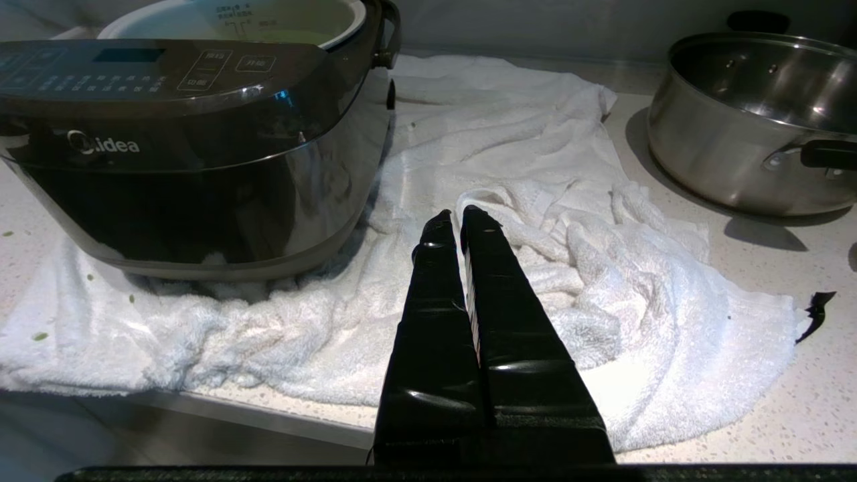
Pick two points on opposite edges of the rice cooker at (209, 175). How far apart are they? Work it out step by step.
True size ≈ 16.9 cm
Edges: (194, 39), (222, 280)
Size in pixels = √((222 − 194)² + (280 − 39)²) = 243 px
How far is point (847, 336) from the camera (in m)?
0.362
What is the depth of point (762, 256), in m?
0.426
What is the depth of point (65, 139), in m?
0.239
